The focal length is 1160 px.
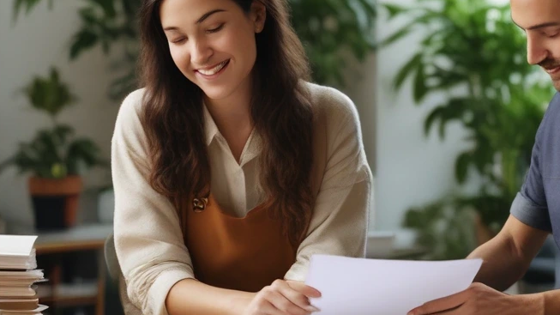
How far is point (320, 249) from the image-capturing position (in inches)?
76.6

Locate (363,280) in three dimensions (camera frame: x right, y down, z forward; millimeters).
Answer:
(111, 164, 1557)

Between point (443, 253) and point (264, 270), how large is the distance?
2148 mm

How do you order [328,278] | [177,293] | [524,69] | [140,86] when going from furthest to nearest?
[524,69] > [140,86] > [177,293] > [328,278]

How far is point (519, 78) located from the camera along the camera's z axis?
4.07 m

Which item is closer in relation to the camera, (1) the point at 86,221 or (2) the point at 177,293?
(2) the point at 177,293

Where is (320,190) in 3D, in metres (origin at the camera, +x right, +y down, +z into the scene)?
(0.07, 0.06, 2.03)

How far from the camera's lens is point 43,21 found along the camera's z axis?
170 inches

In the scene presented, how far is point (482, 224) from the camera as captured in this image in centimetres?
402

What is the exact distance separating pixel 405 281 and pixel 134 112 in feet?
2.30

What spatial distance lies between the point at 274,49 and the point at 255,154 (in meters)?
0.22

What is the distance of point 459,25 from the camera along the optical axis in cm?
395

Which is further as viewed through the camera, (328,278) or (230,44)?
(230,44)

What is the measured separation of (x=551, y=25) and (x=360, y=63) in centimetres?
232

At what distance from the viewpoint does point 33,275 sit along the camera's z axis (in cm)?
170

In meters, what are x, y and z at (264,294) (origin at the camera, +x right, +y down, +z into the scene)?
(-0.02, 0.20, 1.66)

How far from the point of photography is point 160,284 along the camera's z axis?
6.13ft

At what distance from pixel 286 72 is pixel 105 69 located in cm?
243

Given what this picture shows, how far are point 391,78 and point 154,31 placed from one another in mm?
2218

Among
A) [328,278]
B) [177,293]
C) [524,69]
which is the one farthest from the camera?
[524,69]

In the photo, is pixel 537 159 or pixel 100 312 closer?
pixel 537 159

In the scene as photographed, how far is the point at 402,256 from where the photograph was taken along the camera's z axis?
3.95 metres

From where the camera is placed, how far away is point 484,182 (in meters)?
4.31
